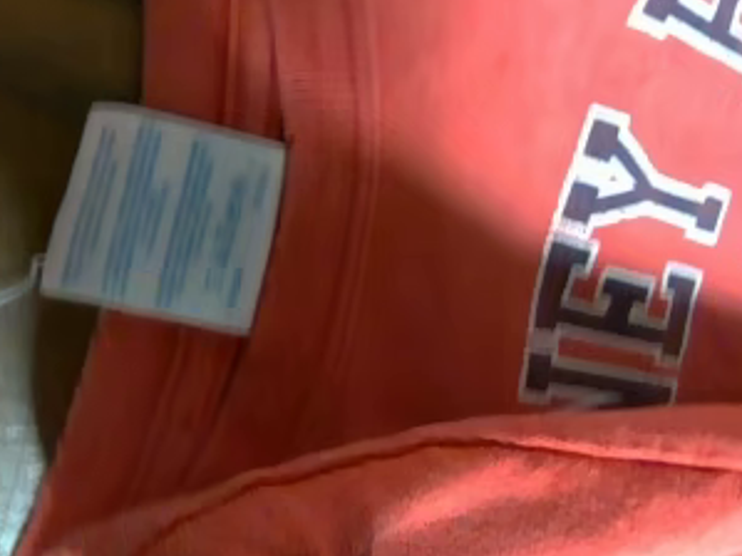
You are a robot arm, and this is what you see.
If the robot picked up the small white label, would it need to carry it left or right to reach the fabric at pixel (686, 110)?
Right
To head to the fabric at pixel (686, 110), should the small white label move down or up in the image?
Up
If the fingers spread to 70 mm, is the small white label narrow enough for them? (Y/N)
Y
